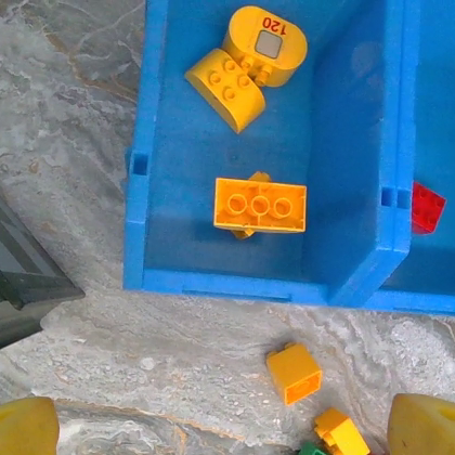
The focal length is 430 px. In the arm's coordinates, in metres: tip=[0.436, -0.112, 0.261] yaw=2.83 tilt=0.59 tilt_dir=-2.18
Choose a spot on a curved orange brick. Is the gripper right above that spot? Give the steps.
Curved orange brick: at (226, 85)
Spot straight below the gripper: (161, 340)
Offset right in the image ≈ 0.046 m
Offset up in the image ≈ 0.194 m
Image right, in the arm's axes = (cos(yaw), sin(yaw)) = (cos(2.83), sin(2.83)) = (-0.952, 0.307)
Image up, in the arm's axes = (-sin(yaw), cos(yaw)) = (-0.307, -0.952)
Move = offset right · image right + offset up · image up = 0.046 · (-0.952, 0.307) + 0.194 · (-0.307, -0.952) = (-0.103, -0.171) m
New position = tip + move = (0.436, -0.112) + (-0.103, -0.171) = (0.333, -0.283) m
Distance to move = √((-0.103)² + (-0.171)²) = 0.200 m
Lined up (within 0.02 m)? 0.200 ≥ 0.02, so no
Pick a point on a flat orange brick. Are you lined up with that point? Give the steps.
Flat orange brick: at (260, 203)
Spot straight below the gripper: (161, 340)
Offset right in the image ≈ 0.062 m
Offset up in the image ≈ 0.095 m
Image right, in the arm's axes = (cos(yaw), sin(yaw)) = (cos(2.83), sin(2.83)) = (-0.952, 0.307)
Image up, in the arm's axes = (-sin(yaw), cos(yaw)) = (-0.307, -0.952)
Move = offset right · image right + offset up · image up = 0.062 · (-0.952, 0.307) + 0.095 · (-0.307, -0.952) = (-0.088, -0.071) m
New position = tip + move = (0.436, -0.112) + (-0.088, -0.071) = (0.348, -0.183) m
Distance to move = √((-0.088)² + (-0.071)²) = 0.113 m
Lined up (within 0.02 m)? 0.113 ≥ 0.02, so no
